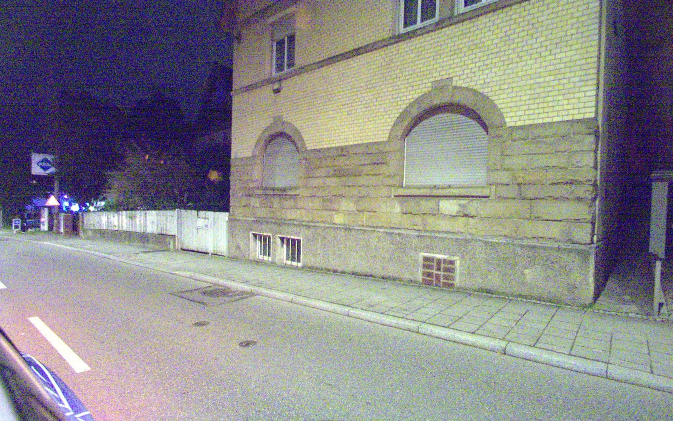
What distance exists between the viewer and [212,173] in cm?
2320

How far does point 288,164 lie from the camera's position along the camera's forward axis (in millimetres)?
9487

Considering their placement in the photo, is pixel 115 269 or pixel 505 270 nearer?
pixel 505 270

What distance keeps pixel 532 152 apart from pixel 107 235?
64.6ft

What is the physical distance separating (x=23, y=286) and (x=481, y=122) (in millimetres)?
9779

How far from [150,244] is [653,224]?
17.7 m

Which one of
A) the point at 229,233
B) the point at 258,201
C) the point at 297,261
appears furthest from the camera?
the point at 229,233

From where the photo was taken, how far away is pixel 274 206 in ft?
31.4

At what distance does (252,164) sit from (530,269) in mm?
7545

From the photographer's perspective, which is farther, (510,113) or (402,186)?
(402,186)

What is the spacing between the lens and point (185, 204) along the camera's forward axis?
1633 centimetres

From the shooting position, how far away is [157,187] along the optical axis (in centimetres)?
1728

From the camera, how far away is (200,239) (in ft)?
40.2

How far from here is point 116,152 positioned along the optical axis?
2859cm

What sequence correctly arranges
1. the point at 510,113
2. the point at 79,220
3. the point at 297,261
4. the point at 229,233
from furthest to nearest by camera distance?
1. the point at 79,220
2. the point at 229,233
3. the point at 297,261
4. the point at 510,113

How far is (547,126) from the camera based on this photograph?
5296 mm

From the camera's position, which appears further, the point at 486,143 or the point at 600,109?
the point at 486,143

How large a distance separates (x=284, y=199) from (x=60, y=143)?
26.4m

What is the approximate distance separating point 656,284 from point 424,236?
4.02 metres

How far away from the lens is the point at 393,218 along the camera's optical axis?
278 inches

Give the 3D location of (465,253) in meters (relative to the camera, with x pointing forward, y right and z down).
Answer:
(6.03, 2.32, 0.74)

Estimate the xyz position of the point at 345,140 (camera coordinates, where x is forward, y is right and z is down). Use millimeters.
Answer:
(7909, 319, -1522)

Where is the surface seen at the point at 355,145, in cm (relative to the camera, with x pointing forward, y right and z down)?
(769, 53, -136)
